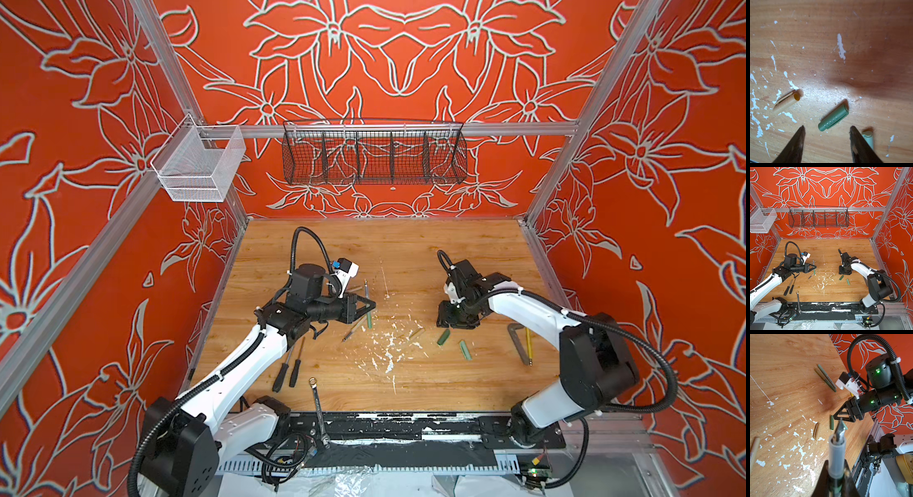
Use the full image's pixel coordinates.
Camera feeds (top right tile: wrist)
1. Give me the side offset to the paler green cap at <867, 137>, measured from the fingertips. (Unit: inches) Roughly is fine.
2 to the right
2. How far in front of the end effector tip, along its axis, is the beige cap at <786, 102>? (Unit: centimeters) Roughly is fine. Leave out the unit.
5
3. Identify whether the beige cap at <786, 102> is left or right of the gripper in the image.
left
